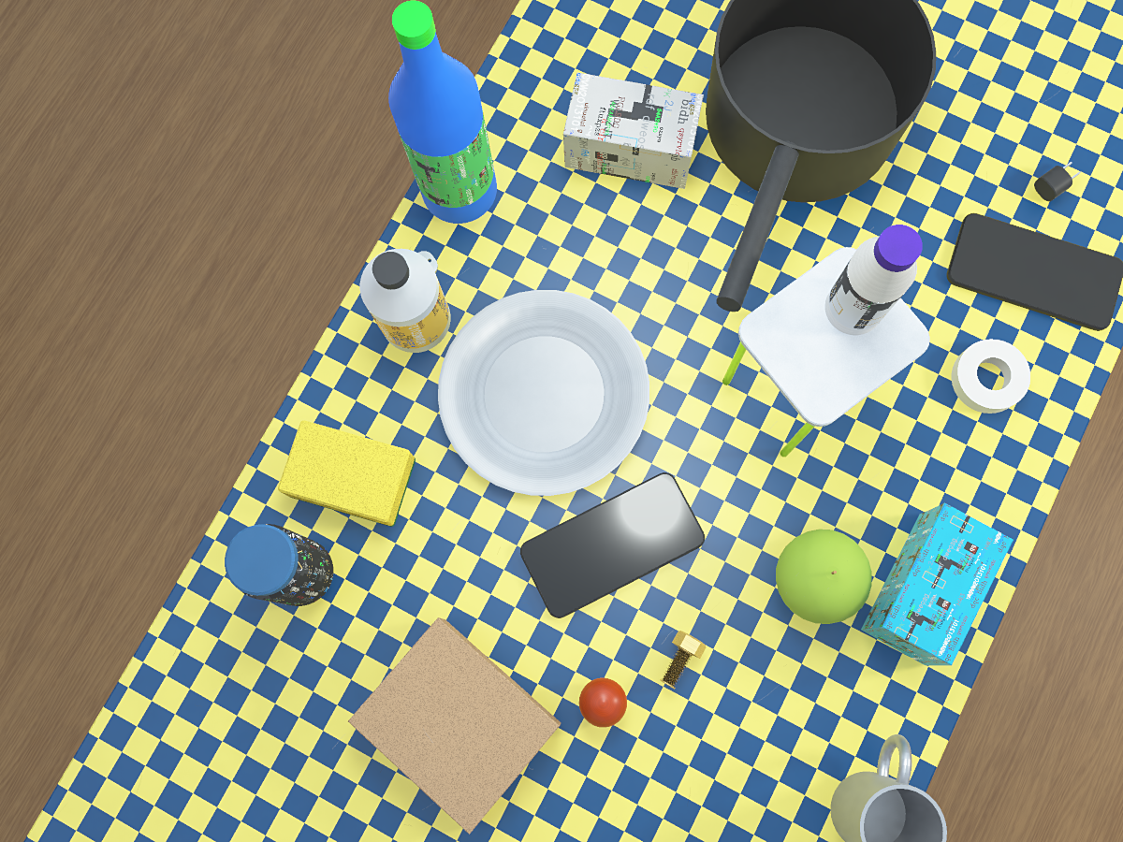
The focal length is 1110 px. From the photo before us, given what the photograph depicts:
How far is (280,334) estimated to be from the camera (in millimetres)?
1774

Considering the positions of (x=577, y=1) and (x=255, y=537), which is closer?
(x=255, y=537)

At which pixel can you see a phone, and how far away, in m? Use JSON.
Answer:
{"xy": [1036, 271], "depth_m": 1.075}

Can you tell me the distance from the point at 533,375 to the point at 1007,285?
1.521 ft

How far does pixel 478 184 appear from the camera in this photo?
1.045 metres

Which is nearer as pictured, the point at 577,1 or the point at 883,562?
the point at 883,562

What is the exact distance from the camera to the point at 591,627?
1.022m

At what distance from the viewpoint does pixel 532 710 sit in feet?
3.143

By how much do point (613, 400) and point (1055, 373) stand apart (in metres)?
0.422

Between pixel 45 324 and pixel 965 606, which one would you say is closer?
pixel 965 606

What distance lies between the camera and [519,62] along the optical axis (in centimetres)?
114.5

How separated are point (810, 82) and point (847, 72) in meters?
0.039

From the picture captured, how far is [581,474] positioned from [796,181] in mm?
345

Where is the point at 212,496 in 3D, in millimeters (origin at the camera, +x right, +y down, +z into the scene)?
(-538, 116, 1721)

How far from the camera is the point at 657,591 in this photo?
1.028m

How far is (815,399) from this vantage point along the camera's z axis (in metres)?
0.885

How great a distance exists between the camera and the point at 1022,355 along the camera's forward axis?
3.433ft

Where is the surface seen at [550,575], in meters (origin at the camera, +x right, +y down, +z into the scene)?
(-0.010, 0.142, 1.025)
